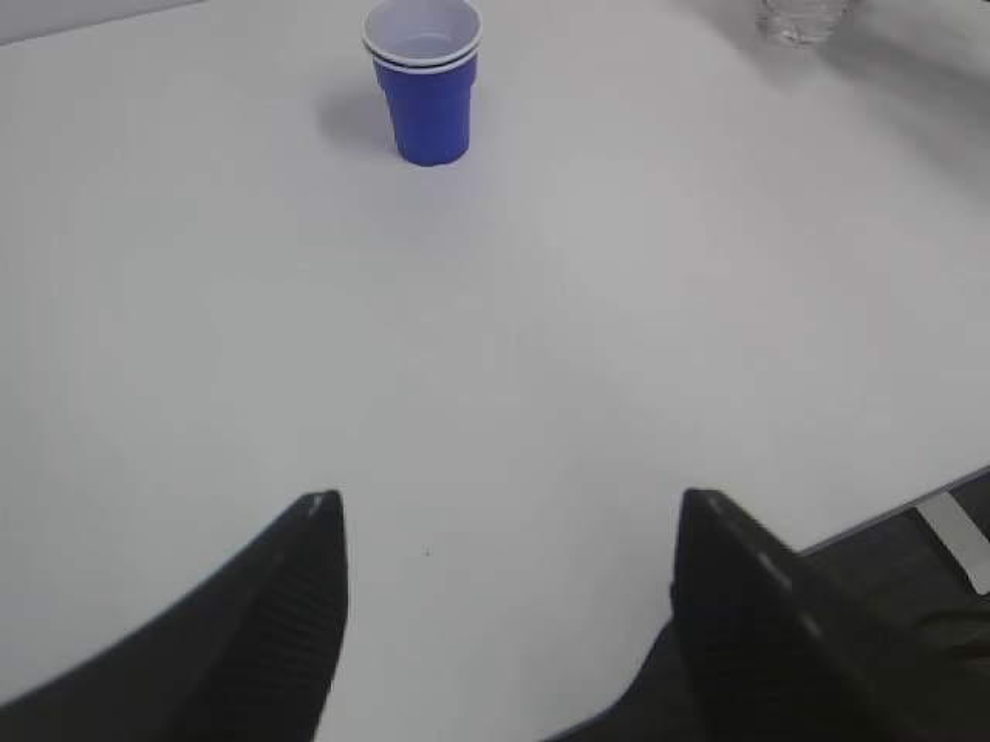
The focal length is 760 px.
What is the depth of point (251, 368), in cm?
41.7
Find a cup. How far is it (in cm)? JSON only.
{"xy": [426, 93], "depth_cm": 45.2}
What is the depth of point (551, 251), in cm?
46.7
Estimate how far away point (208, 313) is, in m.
0.439
